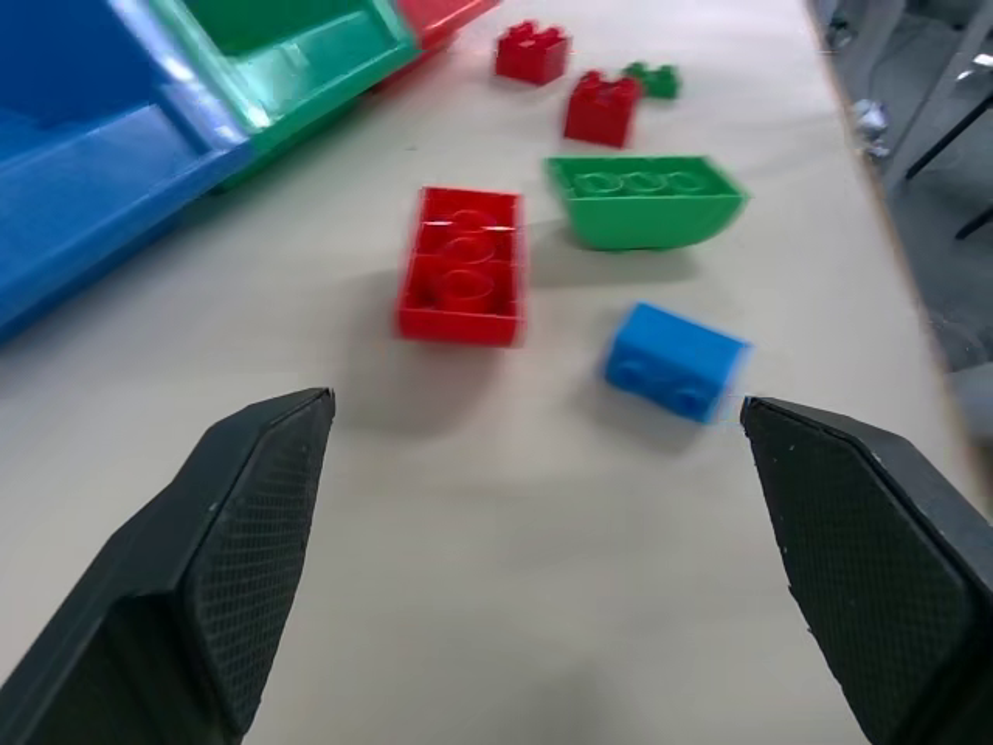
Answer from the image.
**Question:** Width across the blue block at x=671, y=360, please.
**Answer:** I'd say 1.2 in.

